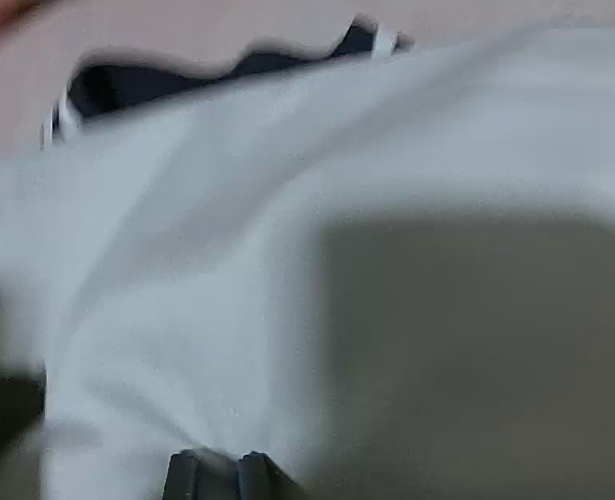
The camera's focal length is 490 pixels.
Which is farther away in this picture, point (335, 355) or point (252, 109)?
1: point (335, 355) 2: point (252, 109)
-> 2: point (252, 109)
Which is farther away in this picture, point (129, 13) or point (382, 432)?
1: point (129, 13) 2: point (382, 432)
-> 1: point (129, 13)
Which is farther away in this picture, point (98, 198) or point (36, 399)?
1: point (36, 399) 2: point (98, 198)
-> 2: point (98, 198)
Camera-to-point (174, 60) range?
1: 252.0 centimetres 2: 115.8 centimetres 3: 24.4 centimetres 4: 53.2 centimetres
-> 3: 24.4 centimetres
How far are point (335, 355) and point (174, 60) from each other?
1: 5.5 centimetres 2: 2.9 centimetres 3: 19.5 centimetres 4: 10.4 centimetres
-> 3: 19.5 centimetres
